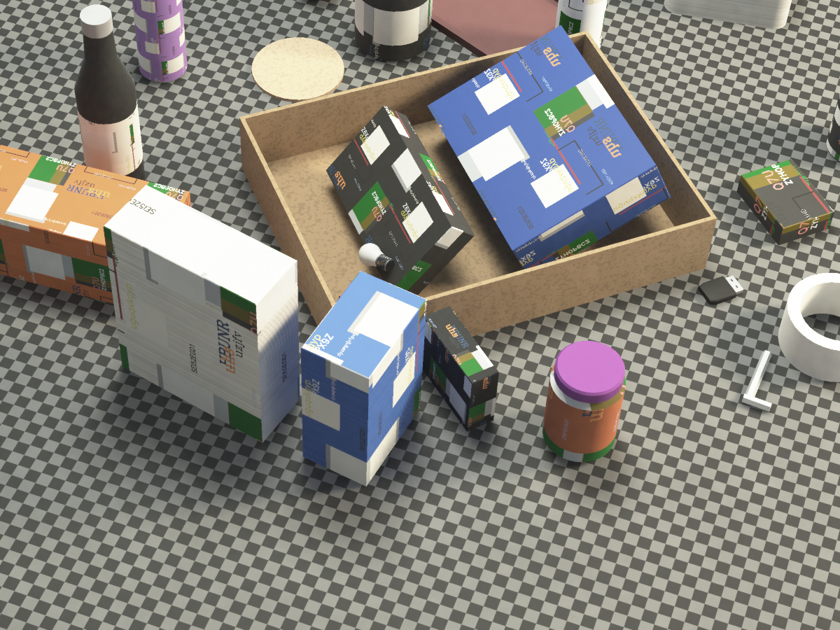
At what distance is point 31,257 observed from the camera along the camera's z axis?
1.80 m

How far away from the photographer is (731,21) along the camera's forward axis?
2.13 metres

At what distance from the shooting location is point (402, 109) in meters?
1.97

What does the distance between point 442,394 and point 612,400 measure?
18.5cm

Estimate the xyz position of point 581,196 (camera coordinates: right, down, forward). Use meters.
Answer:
(0.160, -0.117, 1.804)

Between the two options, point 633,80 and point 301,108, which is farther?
point 633,80

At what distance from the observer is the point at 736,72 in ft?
6.80

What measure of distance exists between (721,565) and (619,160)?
42.1 centimetres

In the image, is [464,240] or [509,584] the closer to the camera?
[509,584]

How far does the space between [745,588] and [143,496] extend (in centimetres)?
55.1

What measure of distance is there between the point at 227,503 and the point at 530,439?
0.961 ft

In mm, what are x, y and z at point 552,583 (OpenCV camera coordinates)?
(118, 239, 1623)

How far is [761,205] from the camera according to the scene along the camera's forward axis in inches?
75.08

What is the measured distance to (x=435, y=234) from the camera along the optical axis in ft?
5.83

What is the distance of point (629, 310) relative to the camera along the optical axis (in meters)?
1.83

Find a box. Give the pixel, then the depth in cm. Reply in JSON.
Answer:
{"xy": [549, 151], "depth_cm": 184.5}

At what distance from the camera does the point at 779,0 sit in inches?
82.28

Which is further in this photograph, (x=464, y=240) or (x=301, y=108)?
(x=301, y=108)
